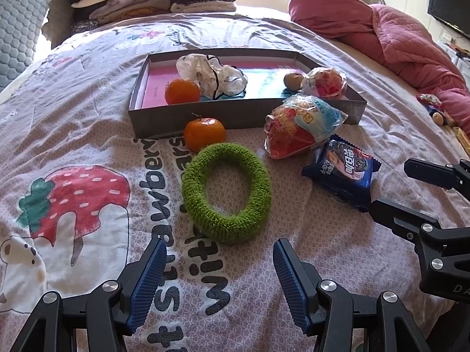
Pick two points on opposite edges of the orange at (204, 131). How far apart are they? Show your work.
Actual size ≈ 3.8 cm
Edge pixels: (184, 140), (222, 125)
Size in the image = √((222 − 184)² + (140 − 125)²) = 41 px
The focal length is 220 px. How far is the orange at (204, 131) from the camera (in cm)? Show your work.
Distance = focal length × actual size ÷ size in the image = 220 × 3.8 ÷ 41 = 20.4 cm
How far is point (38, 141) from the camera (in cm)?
21.6
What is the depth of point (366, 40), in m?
0.59
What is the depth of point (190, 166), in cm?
16.4
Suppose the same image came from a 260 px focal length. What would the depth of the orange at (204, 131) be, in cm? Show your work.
Distance = focal length × actual size ÷ size in the image = 260 × 3.8 ÷ 41 = 24.1 cm
